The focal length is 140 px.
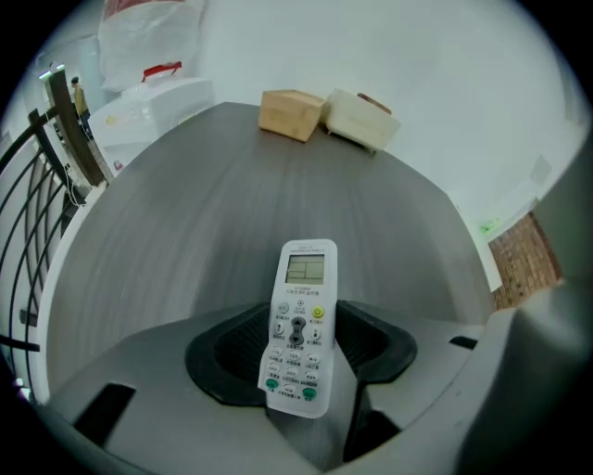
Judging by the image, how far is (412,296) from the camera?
151 millimetres

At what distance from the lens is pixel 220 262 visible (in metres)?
0.115

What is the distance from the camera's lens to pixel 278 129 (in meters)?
0.259

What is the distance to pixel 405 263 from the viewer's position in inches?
6.95

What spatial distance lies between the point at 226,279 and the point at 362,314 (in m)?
0.106

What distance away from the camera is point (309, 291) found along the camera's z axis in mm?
96

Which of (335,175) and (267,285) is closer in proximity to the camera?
(267,285)

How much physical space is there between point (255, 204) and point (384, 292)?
183mm

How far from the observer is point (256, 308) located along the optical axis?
0.082 metres

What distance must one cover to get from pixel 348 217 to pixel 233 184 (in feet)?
0.530

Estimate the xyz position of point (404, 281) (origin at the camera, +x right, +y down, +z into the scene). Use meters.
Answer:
(0.143, 0.064, 0.160)

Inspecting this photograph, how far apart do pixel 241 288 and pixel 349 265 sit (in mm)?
113

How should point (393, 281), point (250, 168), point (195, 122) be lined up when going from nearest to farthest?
point (393, 281) < point (250, 168) < point (195, 122)

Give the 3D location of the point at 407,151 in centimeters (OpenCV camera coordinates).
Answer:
(45.9, -35.5, 45.7)

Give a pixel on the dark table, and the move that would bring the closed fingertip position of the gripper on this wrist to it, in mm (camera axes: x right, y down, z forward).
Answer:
(186, 232), offset (-120, -56, 7)

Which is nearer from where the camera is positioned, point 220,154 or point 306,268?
point 306,268

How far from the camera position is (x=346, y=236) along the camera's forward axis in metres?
0.169

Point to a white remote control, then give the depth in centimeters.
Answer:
[301, 321], 8.7 centimeters

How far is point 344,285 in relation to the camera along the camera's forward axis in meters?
0.135
